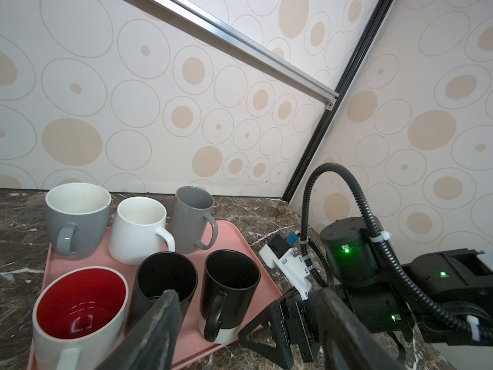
Input: A rangefinder aimed at the handle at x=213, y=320 accidentally measured the dark grey mug at x=186, y=213 instead. Is the resulting reading for the handle too low or too high?
(A) too low
(B) too high
Output: B
Input: After a quarter turn counterclockwise, is the white mug at x=139, y=233 below or above the handle?
(A) below
(B) above
Output: A
Input: With two side-by-side cameras at this spot, which would have the bigger pixel offset between views: the dark grey mug at x=186, y=213 or the handle?
(A) the dark grey mug
(B) the handle
Output: B
Input: Sweeping sideways from the photo's centre, which direction gets you to the white mug at x=139, y=233 before you hit the edge, right or left?
(A) right
(B) left
Output: B
